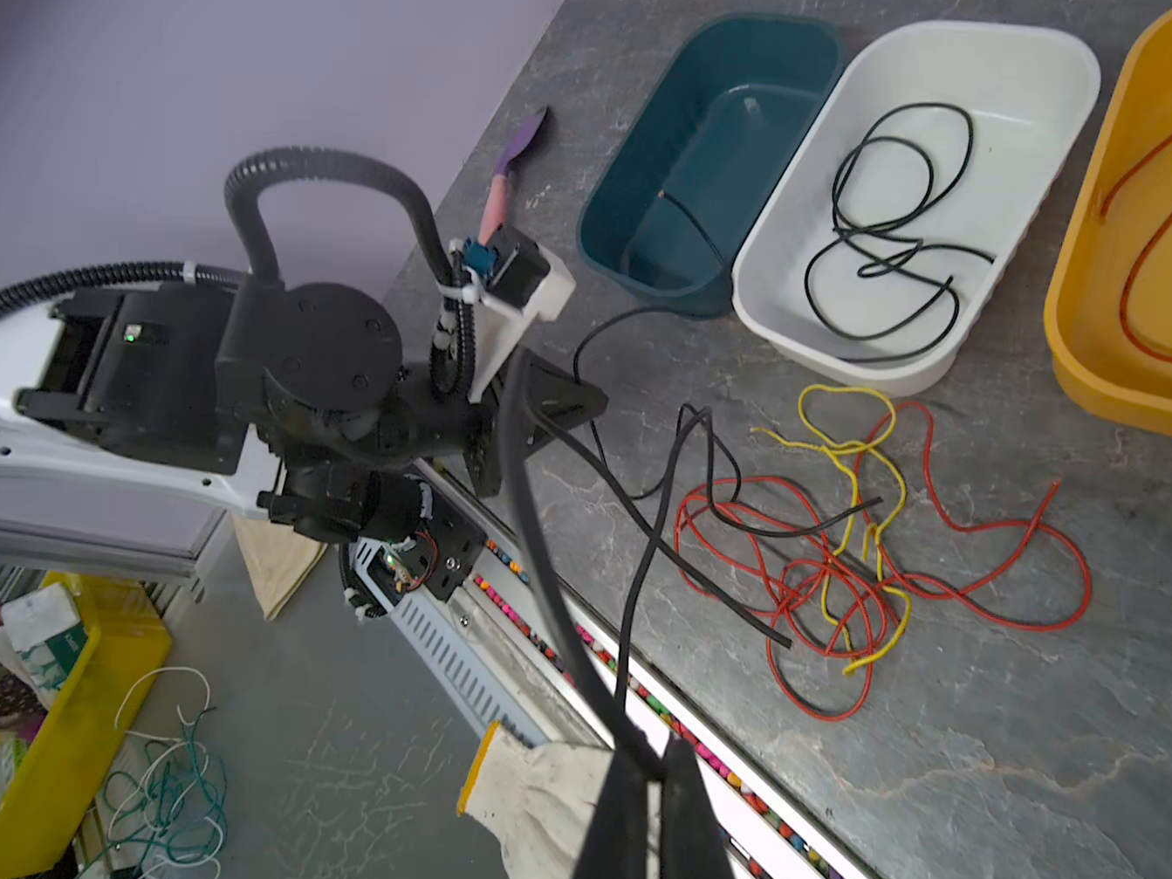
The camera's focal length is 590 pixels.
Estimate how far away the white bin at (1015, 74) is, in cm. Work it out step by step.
Physical size ≈ 16.3 cm
Edge pixels: (811, 130), (1016, 244)
Size in the image = √((1016 − 811)² + (244 − 130)²) = 235 px
Depth = focal length × physical size / size in the image = 590 × 16.3 / 235 = 40.9 cm
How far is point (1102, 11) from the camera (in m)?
0.429
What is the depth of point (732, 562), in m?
0.432
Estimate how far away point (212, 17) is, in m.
0.568
